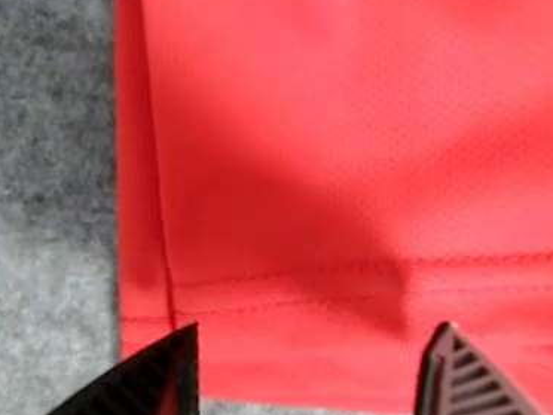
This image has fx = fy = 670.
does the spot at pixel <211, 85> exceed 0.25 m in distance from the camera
no
